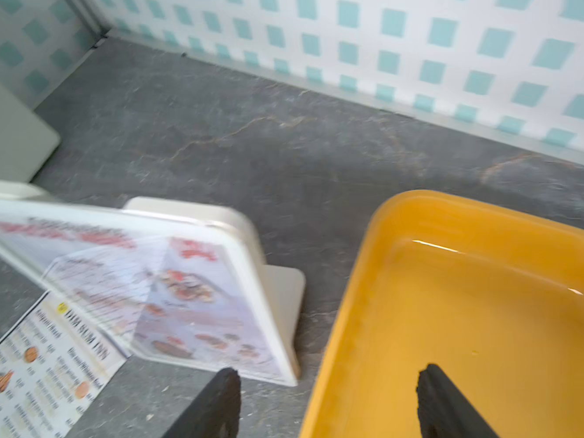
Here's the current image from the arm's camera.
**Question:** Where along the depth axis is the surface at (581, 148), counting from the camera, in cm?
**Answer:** That's 35.2 cm.

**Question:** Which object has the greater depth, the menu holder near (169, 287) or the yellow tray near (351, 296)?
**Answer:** the yellow tray

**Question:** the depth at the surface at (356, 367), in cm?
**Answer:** It's roughly 27.8 cm from the lens.

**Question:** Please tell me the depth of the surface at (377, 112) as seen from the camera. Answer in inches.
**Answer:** The surface at (377, 112) sits about 16.3 in away.

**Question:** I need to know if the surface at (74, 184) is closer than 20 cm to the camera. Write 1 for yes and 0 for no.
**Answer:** 0

